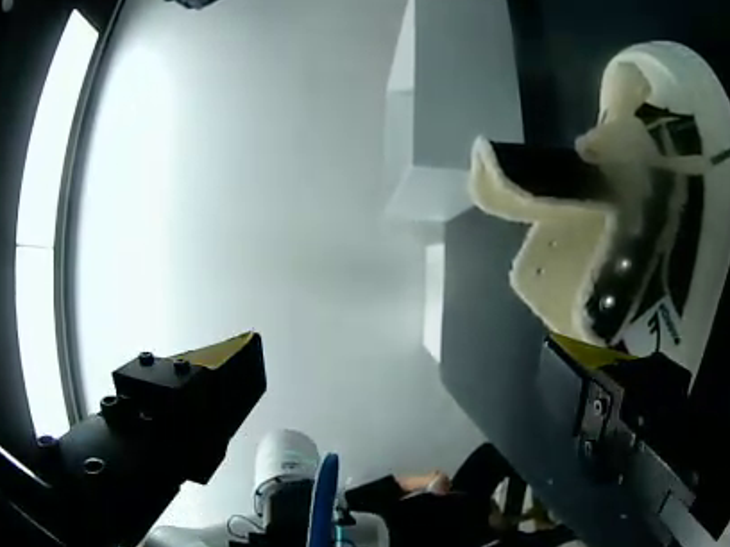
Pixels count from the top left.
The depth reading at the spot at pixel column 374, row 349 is 5.7 ft.
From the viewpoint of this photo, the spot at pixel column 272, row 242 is 5.5 ft away.
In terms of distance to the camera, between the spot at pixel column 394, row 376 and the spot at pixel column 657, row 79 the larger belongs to the spot at pixel column 394, row 376.
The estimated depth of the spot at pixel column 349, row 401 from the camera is 5.7 ft.
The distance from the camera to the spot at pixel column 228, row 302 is 5.6 ft.
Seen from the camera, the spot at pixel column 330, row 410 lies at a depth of 5.7 ft.
